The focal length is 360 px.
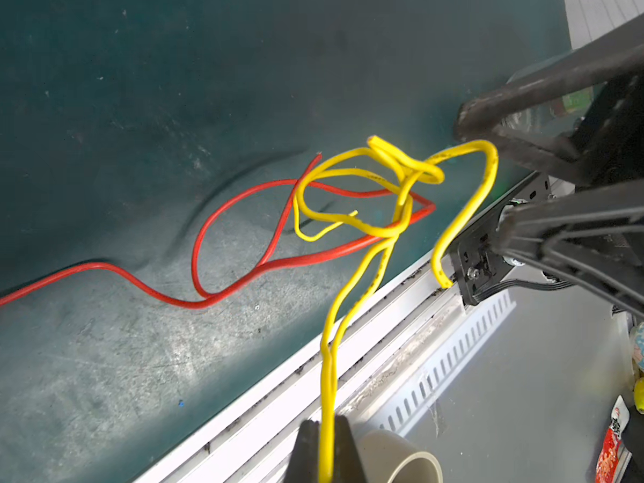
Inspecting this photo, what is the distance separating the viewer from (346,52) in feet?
0.934

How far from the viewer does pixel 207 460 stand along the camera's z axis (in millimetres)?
236

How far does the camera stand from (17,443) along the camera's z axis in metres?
0.179

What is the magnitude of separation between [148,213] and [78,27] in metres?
0.097

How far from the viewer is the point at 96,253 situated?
0.195 m

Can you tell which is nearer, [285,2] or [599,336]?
[285,2]

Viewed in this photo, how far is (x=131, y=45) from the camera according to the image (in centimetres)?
20.1

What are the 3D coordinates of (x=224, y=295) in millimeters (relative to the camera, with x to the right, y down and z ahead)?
(-62, 32, 228)

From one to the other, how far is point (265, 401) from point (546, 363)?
40.8cm

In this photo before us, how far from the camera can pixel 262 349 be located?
0.830 feet

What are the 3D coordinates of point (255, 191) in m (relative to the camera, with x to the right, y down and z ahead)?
(-0.046, -0.032, 0.246)

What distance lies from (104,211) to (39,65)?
0.073 meters

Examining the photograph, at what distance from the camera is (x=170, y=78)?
212 millimetres

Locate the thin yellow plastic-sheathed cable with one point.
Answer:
[389, 173]

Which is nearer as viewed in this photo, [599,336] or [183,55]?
[183,55]

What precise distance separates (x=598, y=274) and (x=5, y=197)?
0.249 m

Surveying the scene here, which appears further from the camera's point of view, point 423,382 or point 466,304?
point 466,304

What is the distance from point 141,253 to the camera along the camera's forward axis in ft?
0.680
